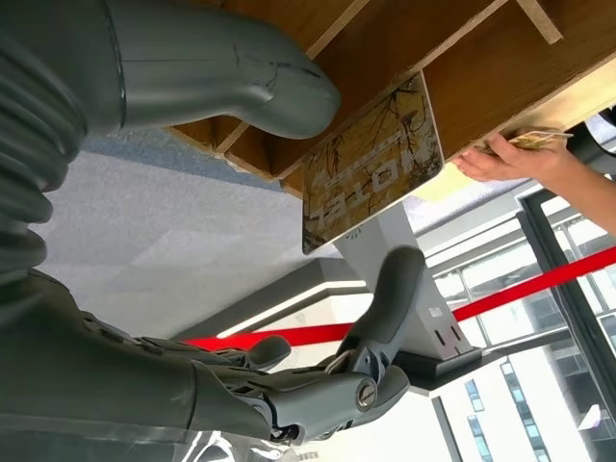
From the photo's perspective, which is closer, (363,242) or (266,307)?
(363,242)

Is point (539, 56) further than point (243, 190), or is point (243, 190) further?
point (243, 190)

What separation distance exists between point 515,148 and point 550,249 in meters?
2.888

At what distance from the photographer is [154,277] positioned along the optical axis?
2815mm

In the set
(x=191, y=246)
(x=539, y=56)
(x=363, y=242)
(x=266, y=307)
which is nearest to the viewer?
(x=539, y=56)

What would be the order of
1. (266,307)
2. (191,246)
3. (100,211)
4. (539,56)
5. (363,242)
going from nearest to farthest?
(539,56), (363,242), (100,211), (191,246), (266,307)

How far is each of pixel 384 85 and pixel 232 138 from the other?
0.056 meters

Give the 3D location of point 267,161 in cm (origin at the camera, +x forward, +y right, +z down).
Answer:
(16.6, -1.6, -2.8)

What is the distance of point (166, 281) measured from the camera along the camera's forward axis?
9.570 feet

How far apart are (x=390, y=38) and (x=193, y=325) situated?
13.763 ft

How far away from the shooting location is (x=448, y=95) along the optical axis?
144 mm

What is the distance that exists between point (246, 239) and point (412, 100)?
253.2 cm

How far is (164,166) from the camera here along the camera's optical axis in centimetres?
172.1

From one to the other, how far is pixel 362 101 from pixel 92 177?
5.814 feet

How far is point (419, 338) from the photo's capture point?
1154mm

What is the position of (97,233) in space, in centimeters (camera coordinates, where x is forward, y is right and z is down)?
(209.9, -103.6, 1.2)

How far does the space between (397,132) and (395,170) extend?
14mm

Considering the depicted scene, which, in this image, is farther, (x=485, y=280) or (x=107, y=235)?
(x=485, y=280)

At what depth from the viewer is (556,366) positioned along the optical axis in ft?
9.737

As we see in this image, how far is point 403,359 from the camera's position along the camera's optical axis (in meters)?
1.139

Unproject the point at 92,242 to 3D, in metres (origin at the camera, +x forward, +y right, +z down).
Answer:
(2.169, -1.095, 0.057)

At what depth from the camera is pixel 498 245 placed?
3632 millimetres

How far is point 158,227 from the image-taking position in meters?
2.200
